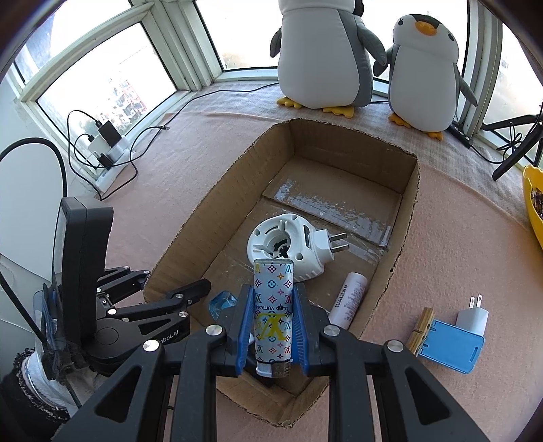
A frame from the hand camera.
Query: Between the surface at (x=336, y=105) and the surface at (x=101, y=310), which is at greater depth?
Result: surface at (x=336, y=105)
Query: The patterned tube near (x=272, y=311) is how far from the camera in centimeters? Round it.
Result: 12
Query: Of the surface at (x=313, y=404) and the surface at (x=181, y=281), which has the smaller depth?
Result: surface at (x=313, y=404)
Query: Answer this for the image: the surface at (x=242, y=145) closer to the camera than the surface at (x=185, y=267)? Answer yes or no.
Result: no
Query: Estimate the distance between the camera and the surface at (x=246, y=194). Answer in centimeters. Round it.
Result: 23
